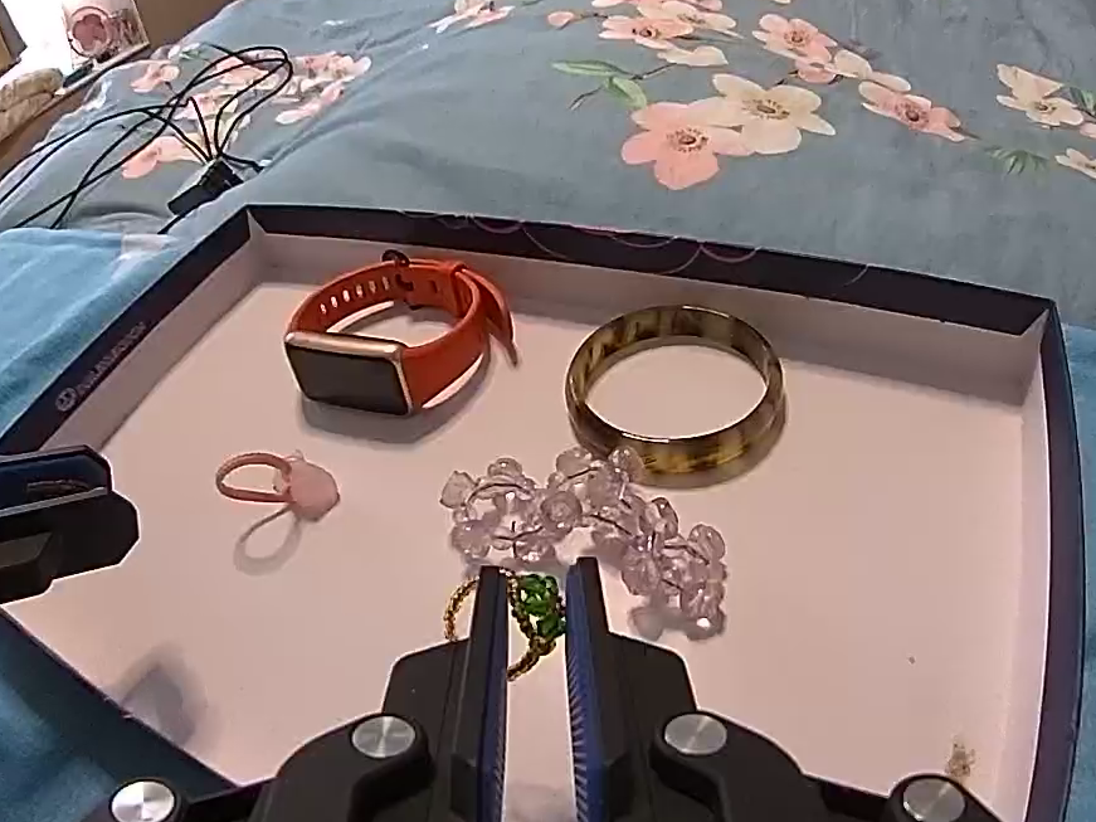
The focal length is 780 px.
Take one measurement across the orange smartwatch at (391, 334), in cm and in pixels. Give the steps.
Physical size ≈ 6.9 cm
Edge pixels: (302, 390), (485, 277)
Apparent size = √((485 − 302)² + (390 − 277)²) = 215 px
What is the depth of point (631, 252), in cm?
23.5
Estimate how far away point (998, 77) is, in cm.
58.0
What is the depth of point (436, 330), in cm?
26.1
